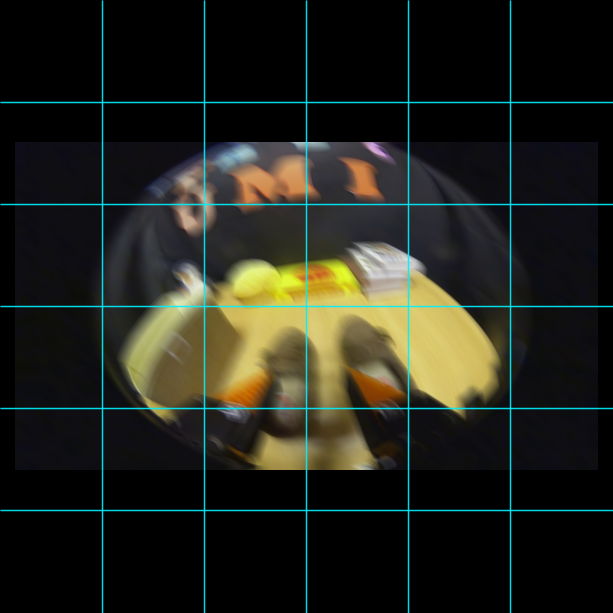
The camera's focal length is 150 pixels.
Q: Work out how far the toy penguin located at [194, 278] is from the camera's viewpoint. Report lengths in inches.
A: I'd estimate 17.9 inches.
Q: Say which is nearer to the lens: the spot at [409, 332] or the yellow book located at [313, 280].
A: The spot at [409, 332] is closer.
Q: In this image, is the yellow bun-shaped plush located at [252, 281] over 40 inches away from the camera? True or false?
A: False.
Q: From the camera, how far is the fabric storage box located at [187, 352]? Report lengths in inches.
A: It's roughly 6.4 inches from the lens.
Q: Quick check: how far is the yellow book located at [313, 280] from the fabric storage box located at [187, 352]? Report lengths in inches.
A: ~16.3 inches
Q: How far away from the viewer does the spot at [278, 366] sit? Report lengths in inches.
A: Its depth is about 7.2 inches.
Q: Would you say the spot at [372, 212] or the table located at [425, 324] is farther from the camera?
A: The spot at [372, 212], it's more distant.
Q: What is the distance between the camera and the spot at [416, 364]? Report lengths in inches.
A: That's 8.5 inches.
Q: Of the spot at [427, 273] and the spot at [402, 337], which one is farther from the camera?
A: I'd go with the spot at [427, 273].
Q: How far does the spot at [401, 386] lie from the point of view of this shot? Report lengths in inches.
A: Roughly 5.6 inches from the viewpoint.
